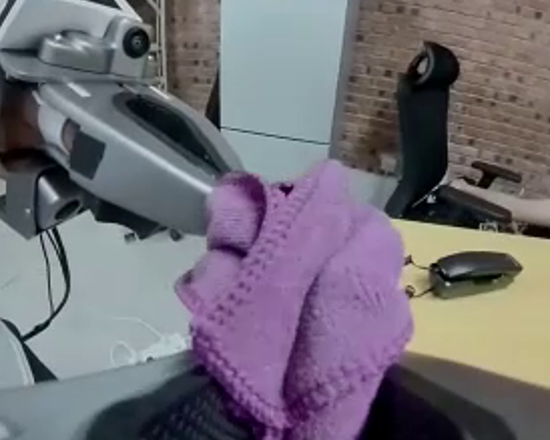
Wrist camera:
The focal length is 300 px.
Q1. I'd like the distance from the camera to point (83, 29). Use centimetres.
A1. About 12.2 centimeters

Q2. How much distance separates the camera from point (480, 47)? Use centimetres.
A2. About 119.5 centimeters

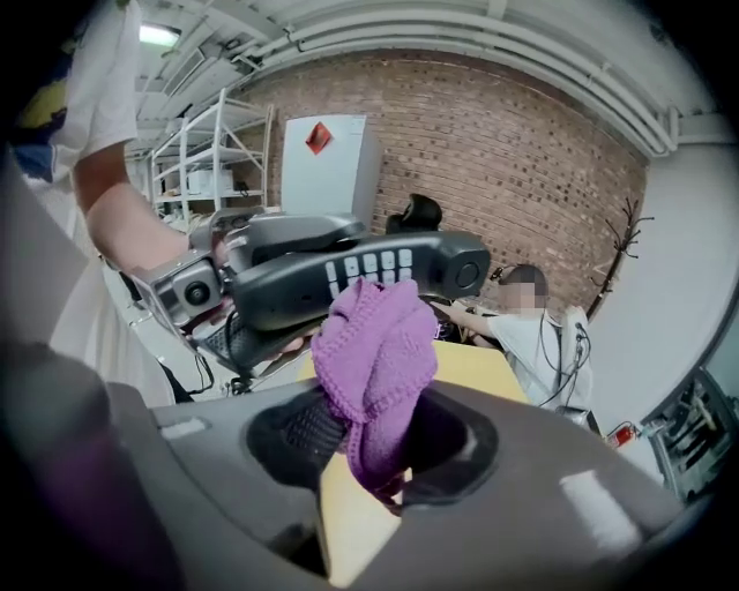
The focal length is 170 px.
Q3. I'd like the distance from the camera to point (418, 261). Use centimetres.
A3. About 11.1 centimeters

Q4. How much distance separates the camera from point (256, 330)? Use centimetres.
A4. About 10.5 centimeters

